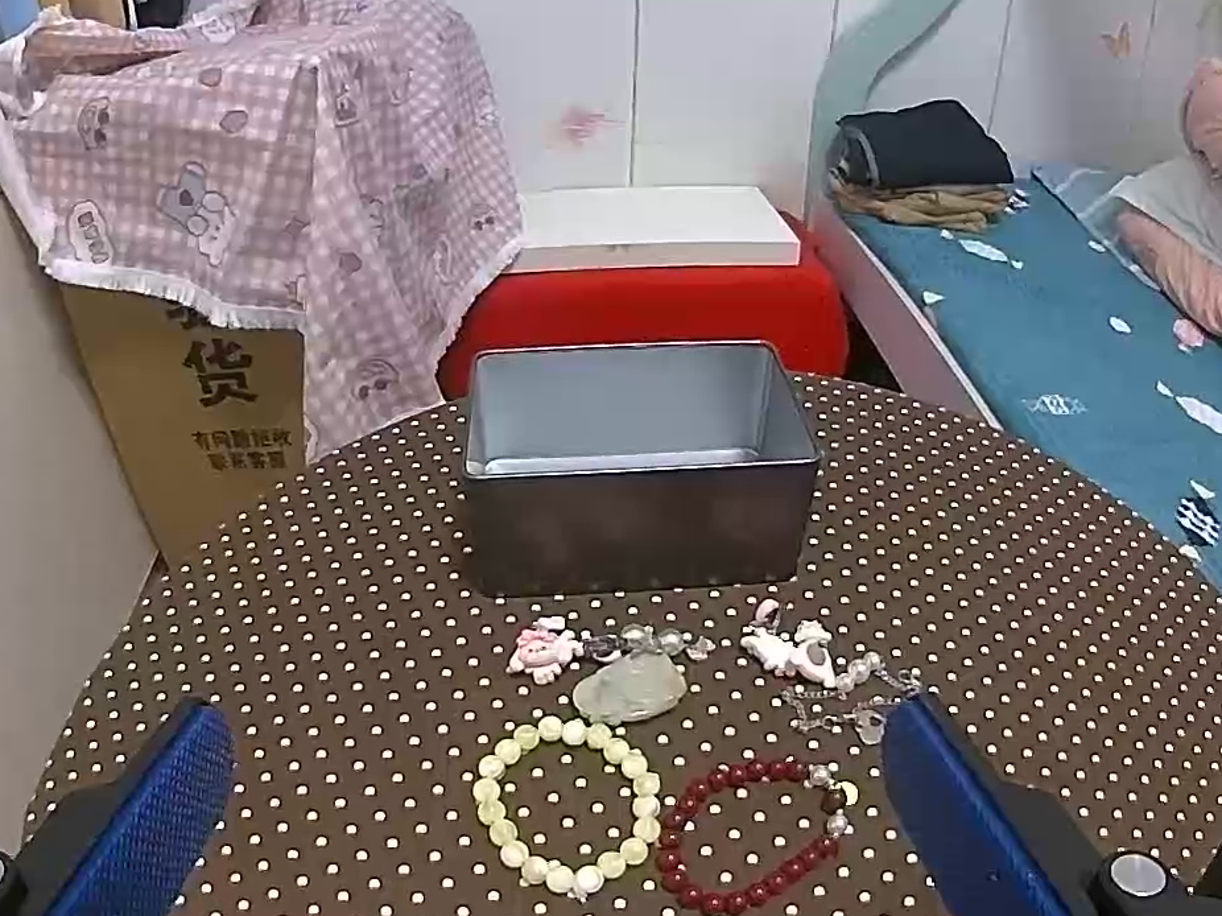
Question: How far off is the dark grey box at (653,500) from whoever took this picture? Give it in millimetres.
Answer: 331 mm

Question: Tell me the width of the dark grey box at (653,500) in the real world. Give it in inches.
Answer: 5.6 in

